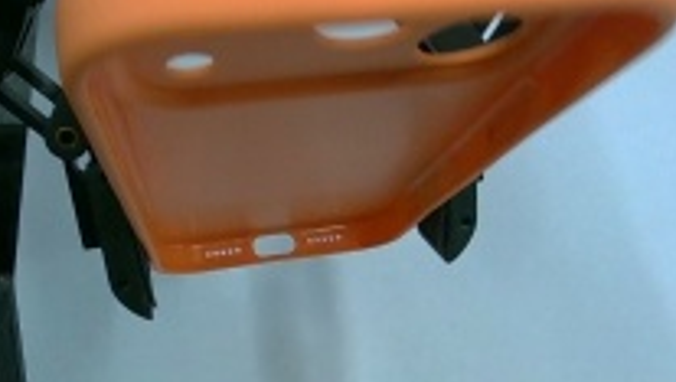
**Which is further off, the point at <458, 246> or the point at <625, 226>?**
point at <625, 226>

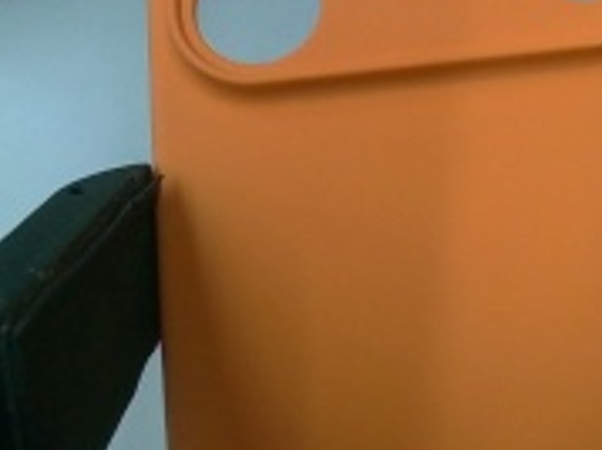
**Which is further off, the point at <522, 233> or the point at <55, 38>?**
point at <55, 38>

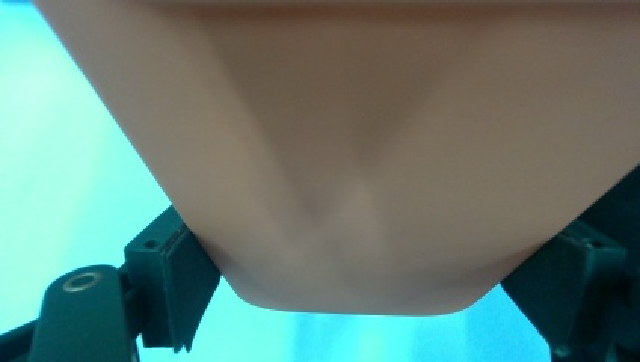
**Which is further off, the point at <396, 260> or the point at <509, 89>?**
point at <396, 260>

